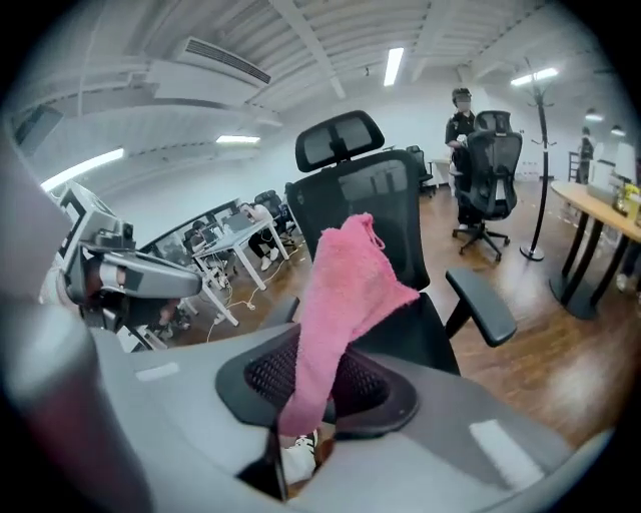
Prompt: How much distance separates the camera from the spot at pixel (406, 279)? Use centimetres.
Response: Depth: 51.9 cm.

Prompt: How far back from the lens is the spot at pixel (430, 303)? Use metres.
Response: Around 0.474 m.

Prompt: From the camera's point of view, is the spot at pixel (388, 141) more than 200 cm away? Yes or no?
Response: Yes

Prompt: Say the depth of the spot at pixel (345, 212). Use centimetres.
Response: Roughly 54.0 cm.

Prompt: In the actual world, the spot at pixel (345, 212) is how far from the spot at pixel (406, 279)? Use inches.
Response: Roughly 13.3 in.

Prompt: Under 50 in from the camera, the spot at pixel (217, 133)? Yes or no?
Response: No

